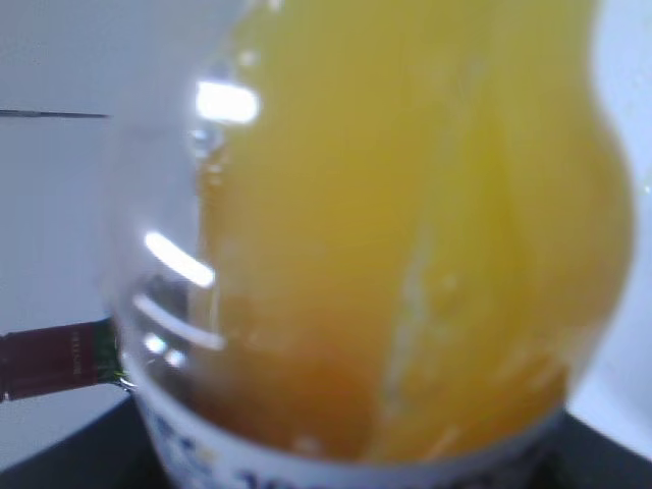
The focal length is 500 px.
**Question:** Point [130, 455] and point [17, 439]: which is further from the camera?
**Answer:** Point [17, 439].

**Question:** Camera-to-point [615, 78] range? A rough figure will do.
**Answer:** 18 cm.

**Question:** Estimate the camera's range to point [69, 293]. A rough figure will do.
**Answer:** 39 cm.

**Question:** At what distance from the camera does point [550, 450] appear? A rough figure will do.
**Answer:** 7 cm.

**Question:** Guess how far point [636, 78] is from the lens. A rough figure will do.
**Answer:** 18 cm.

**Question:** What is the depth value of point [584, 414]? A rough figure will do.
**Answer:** 20 cm.

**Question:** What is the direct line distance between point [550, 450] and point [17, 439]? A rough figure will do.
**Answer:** 46 cm.

